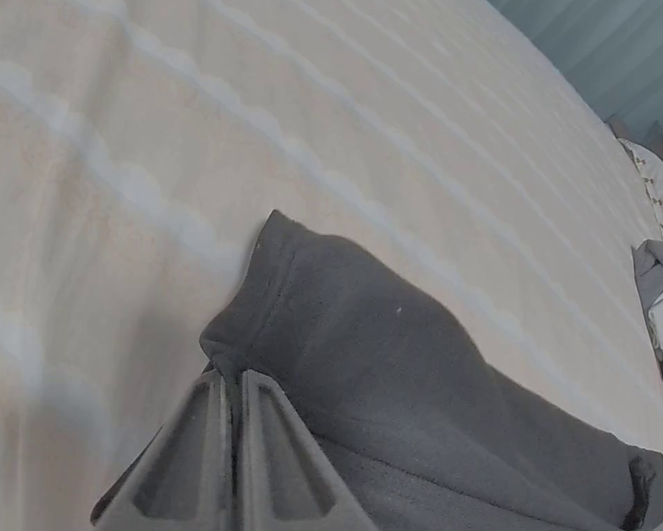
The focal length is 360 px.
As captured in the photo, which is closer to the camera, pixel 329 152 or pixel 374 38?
pixel 329 152

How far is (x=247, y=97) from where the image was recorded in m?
0.18

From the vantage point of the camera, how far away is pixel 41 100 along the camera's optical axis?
10.8cm

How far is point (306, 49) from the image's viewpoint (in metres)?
0.23

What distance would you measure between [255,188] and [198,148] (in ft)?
0.11

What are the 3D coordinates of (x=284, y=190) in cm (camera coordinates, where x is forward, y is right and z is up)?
(17.1, -2.2, 3.6)

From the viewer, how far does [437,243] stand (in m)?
0.23

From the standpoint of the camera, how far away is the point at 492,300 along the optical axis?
0.24m

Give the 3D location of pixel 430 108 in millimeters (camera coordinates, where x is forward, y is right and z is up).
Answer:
(297, 91, 130)

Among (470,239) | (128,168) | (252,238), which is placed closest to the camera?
(128,168)

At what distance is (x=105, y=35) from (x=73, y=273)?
13.3 cm

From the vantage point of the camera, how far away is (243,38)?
0.647 feet

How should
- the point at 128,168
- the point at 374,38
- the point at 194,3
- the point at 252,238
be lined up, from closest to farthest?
the point at 128,168 → the point at 252,238 → the point at 194,3 → the point at 374,38

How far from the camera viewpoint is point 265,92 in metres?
0.19

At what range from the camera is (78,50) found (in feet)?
0.41

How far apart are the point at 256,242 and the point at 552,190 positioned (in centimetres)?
39.5

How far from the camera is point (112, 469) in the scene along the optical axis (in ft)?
0.30

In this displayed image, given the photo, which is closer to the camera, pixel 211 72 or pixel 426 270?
pixel 211 72

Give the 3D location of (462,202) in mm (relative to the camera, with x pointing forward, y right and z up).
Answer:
(263, 97, 43)

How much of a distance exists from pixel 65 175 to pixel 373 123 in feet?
0.64

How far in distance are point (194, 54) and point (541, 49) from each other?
1.52 meters

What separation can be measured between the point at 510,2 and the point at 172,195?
1.48 meters

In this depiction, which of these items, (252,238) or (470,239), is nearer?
(252,238)
